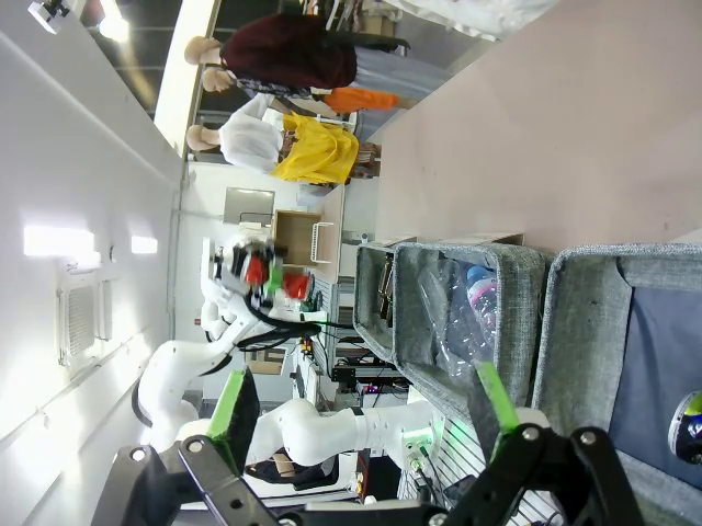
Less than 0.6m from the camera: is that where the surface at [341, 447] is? no
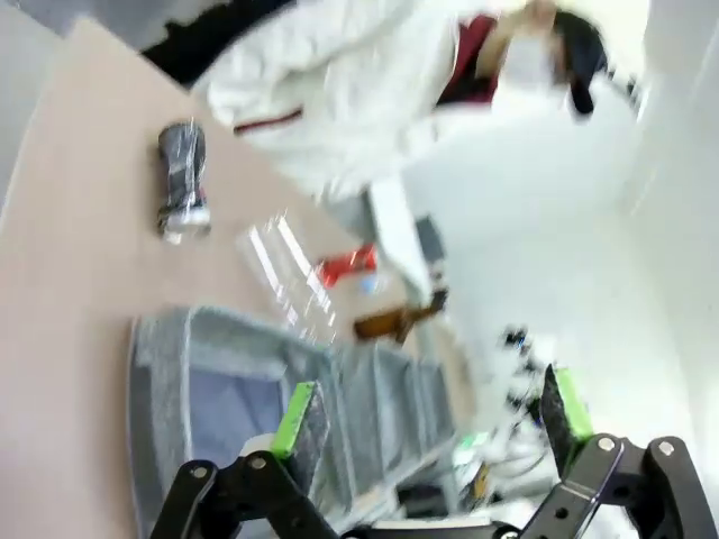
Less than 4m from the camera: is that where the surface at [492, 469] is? yes
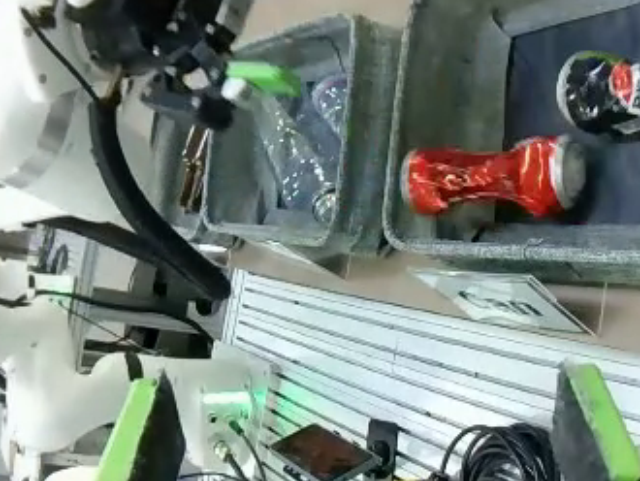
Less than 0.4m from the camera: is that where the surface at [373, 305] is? no
